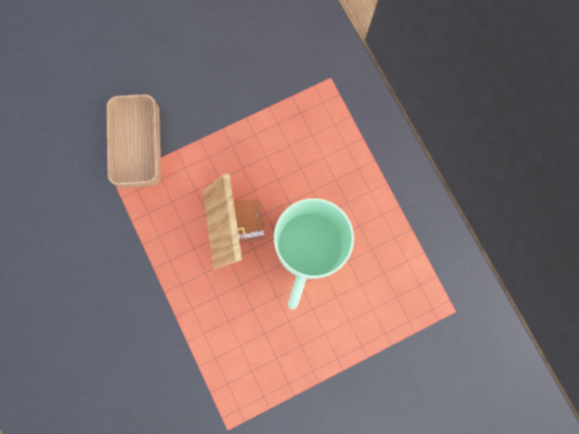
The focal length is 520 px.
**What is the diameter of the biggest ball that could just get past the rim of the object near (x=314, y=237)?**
roughly 0.080m

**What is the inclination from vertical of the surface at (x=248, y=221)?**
roughly 90 degrees

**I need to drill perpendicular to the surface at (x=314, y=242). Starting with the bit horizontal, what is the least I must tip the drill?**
roughly 90 degrees

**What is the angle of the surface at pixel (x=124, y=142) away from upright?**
roughly 90 degrees

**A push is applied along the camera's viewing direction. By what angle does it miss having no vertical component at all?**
roughly 81 degrees

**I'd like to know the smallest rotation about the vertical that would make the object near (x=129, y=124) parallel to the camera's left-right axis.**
roughly 86 degrees

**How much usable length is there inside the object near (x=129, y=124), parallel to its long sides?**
roughly 0.107m

